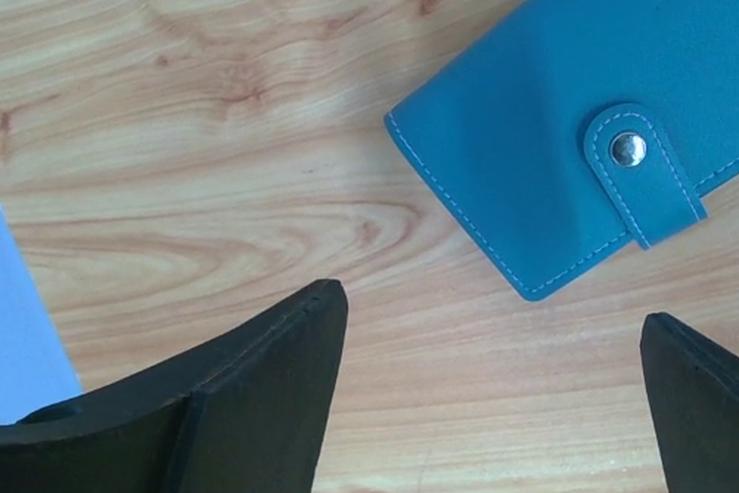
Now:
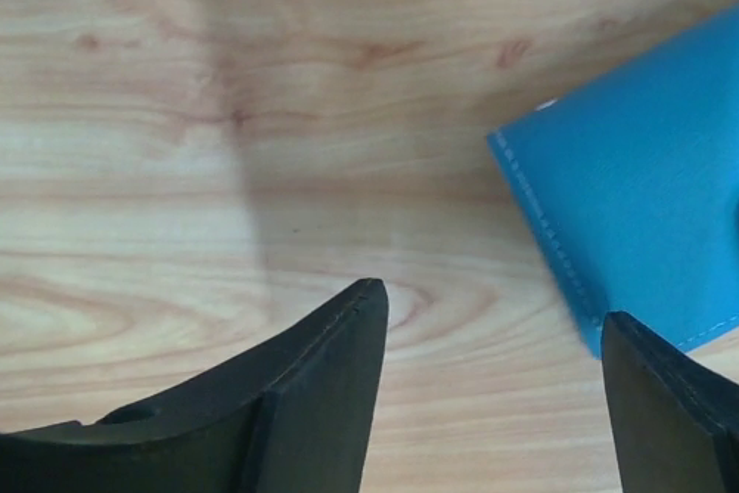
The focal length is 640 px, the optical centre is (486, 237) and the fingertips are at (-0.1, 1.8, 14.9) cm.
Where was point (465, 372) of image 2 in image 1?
[463, 276]
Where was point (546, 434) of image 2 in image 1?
[550, 330]
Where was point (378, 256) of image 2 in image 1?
[370, 183]
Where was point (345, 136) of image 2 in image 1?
[328, 92]
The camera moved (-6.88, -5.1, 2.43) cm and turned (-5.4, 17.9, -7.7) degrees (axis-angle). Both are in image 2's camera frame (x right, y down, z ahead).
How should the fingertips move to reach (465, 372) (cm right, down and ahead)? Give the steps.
Same point in image 1: (463, 276)
Lens distortion: small
Corrected for the turn = (463, 276) rotated by (5.4, -17.9, 7.7) degrees = (253, 198)
Parallax in x = 253 - 465 = -212 px
Pixels from centre = 253 - 486 = -233 px
Depth = (focal length * move right - pixels from centre * move ahead) / parallax = (640 * (-6.88) - (-233) * 2.43) / (-212) = (-4403.2 - (-566.19)) / (-212) = -3837.01 / (-212) = 18.1 cm
Right of the camera = (x - centre x) * depth / focal length = (465 - 486) * 18.1 / 640 = -0.6 cm
Down from the camera = (y - centre y) * depth / focal length = (372 - 237) * 18.1 / 640 = 3.8 cm
Offset = (right, down, depth) - fingertips = (-0.6, 3.8, 18.1) - (-0.1, 1.8, 14.9) = (-0.5, 2.0, 3.2) cm
Would closing now pinch that exact spot? no
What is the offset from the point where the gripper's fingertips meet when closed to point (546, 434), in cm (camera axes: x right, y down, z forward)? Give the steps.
Same point in image 1: (550, 330)
Lens distortion: small
Corrected for the turn = (550, 330) rotated by (5.4, -17.9, 7.7) degrees = (339, 264)
Parallax in x = 339 - 546 = -207 px
Pixels from centre = 339 - 486 = -147 px
Depth = (focal length * move right - pixels from centre * move ahead) / parallax = (640 * (-6.88) - (-147) * 2.43) / (-207) = (-4403.2 - (-357.21)) / (-207) = -4045.99 / (-207) = 19.5 cm
Right of the camera = (x - centre x) * depth / focal length = (546 - 486) * 19.5 / 640 = 1.8 cm
Down from the camera = (y - centre y) * depth / focal length = (434 - 237) * 19.5 / 640 = 6.0 cm
Offset = (right, down, depth) - fingertips = (1.8, 6.0, 19.5) - (-0.1, 1.8, 14.9) = (1.9, 4.2, 4.6) cm
Would closing now pinch that exact spot? no
